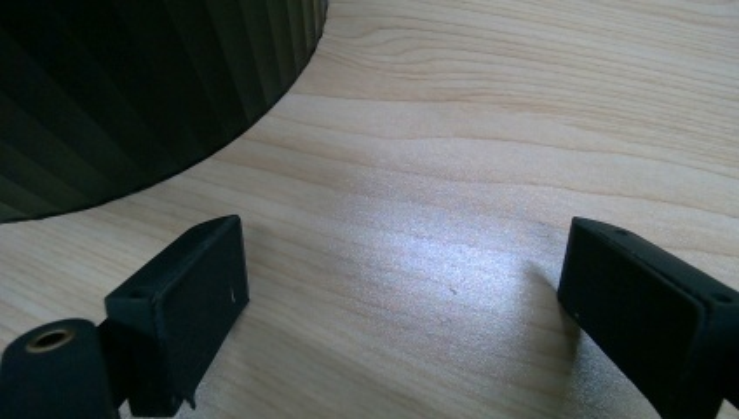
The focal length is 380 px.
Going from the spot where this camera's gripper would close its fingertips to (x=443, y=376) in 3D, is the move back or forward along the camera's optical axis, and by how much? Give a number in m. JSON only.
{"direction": "back", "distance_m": 0.022}

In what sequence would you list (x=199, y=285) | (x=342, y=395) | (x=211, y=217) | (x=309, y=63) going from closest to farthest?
(x=199, y=285), (x=342, y=395), (x=211, y=217), (x=309, y=63)

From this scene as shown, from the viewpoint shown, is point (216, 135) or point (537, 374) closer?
point (537, 374)

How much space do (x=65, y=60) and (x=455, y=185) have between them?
0.319 ft

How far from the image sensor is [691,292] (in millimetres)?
58

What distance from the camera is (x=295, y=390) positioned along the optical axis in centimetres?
8.9

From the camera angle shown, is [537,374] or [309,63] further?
[309,63]

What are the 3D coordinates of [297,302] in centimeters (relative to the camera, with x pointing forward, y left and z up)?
(9.9, 1.9, -2.4)

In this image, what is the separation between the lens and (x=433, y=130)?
12.5 centimetres

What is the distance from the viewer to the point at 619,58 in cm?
14.1

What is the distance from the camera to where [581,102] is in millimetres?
131

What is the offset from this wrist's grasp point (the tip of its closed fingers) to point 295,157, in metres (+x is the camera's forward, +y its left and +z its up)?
(0.007, 0.032, 0.023)

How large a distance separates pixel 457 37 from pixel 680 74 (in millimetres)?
82

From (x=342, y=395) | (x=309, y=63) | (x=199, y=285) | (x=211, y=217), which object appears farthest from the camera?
(x=309, y=63)

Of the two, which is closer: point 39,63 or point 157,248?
point 39,63

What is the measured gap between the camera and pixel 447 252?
4.14 inches

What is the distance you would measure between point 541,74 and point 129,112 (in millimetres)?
131

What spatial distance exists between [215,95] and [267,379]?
2.96 inches

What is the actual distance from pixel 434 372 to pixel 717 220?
0.095 metres

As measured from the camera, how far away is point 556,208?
112 millimetres

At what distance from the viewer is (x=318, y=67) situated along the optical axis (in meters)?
0.138

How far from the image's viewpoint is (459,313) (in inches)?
3.84

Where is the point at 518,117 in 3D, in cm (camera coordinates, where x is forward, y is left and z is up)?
(12.8, -5.1, 3.1)

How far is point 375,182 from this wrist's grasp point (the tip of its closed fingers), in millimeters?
17

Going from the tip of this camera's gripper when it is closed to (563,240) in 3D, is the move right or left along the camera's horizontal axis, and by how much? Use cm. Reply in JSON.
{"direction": "right", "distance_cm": 4.6}

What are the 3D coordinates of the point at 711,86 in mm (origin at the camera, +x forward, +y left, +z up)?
(135, -123, 44)

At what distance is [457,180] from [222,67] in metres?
0.074
